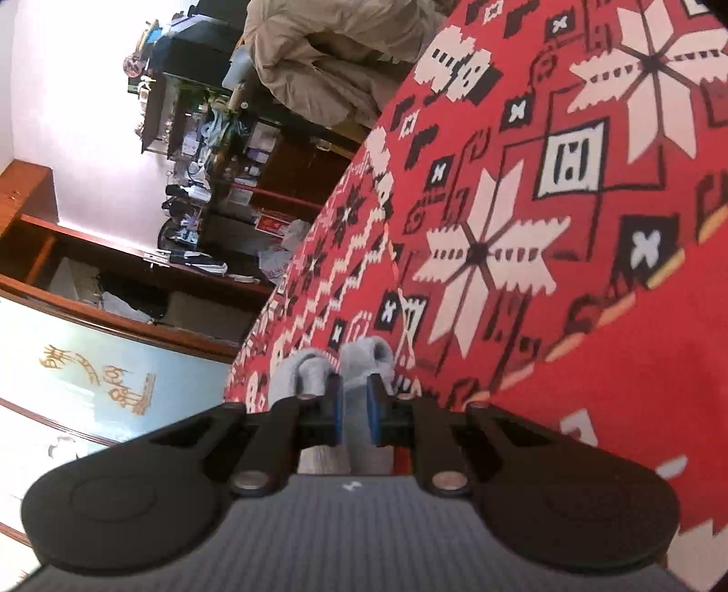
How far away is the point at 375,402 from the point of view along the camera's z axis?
9.8cm

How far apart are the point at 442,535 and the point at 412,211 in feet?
0.66

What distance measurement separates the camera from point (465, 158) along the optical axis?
0.18m

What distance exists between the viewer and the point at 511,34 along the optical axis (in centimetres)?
14.9

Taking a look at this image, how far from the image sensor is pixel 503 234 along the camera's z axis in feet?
0.46

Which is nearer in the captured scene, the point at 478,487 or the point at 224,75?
the point at 478,487

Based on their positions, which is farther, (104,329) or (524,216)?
(104,329)

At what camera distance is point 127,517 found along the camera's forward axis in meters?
0.04

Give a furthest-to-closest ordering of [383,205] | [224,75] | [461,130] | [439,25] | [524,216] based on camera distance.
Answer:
[224,75], [439,25], [383,205], [461,130], [524,216]

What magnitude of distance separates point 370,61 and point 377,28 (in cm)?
21.2

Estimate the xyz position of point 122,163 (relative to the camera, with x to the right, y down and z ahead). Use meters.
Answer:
(-1.576, -0.934, 1.800)

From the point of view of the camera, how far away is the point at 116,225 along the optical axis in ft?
7.30

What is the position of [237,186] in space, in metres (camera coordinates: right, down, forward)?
(-0.585, -0.579, 1.610)

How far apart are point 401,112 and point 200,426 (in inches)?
11.66

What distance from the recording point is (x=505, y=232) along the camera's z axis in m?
0.14

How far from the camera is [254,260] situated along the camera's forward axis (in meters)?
2.34

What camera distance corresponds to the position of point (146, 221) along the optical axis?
7.316 ft

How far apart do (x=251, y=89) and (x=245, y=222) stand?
1339 millimetres

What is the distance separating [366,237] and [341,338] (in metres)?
0.08

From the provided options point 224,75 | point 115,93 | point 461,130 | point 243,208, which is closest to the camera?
point 461,130

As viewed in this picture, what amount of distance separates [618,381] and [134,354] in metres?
2.07

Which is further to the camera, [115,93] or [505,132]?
[115,93]

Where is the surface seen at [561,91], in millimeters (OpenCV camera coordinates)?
(99, -98, 114)
